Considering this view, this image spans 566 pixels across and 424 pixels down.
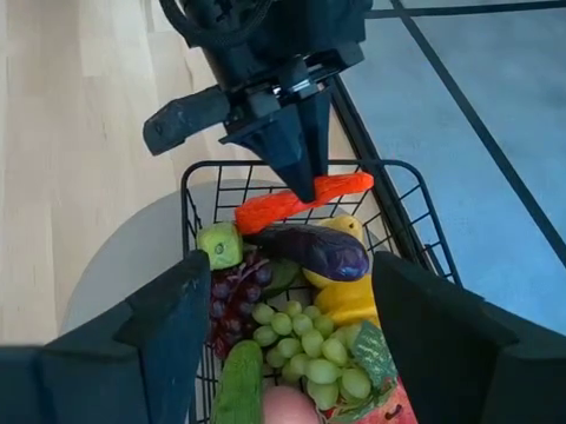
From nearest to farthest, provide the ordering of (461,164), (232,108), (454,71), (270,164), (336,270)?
(232,108) < (270,164) < (336,270) < (461,164) < (454,71)

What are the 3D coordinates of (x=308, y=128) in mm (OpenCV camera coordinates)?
(18, -59, 276)

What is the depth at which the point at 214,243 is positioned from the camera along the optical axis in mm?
303

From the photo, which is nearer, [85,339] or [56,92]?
[85,339]

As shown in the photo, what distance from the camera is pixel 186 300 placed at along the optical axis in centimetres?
8.2

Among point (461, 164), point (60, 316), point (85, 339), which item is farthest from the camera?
point (461, 164)

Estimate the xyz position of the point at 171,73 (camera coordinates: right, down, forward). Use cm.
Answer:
(-15.9, -19.7, 53.2)

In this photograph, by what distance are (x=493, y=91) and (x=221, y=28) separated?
2.037 m

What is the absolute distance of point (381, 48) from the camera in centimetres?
190.4

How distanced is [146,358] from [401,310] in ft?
0.187

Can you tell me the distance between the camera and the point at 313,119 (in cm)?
27.3

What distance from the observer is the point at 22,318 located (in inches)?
13.53

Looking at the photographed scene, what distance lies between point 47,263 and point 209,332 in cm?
19.0

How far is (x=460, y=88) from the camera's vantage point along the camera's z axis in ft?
6.116

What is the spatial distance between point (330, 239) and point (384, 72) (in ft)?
5.535

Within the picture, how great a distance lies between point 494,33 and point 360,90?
1.017 m

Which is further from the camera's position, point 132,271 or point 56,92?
point 56,92

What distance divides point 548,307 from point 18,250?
159.8cm

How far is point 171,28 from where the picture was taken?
57.6 cm

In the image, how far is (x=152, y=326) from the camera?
0.065m

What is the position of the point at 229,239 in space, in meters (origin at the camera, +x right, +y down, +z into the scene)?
(-0.043, 0.022, 0.305)

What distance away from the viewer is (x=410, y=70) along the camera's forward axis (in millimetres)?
1864

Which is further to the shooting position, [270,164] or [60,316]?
[60,316]
